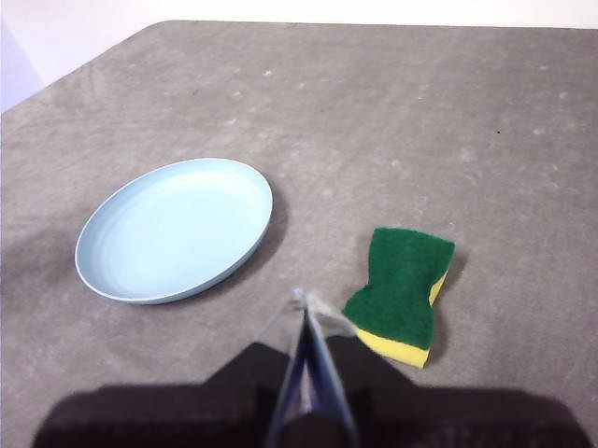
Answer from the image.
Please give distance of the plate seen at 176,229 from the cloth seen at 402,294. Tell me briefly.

Close to 10.1 inches.

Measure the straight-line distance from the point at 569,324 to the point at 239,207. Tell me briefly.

Approximately 12.4 inches.

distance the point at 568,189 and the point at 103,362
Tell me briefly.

17.6 inches or so.

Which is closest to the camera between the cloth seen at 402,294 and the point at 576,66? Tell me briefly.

The cloth seen at 402,294 is in front.

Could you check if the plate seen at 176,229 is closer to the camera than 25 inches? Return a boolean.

True

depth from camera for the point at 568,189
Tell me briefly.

About 15.9 inches.

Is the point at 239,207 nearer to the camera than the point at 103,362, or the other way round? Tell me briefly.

That's the point at 103,362.

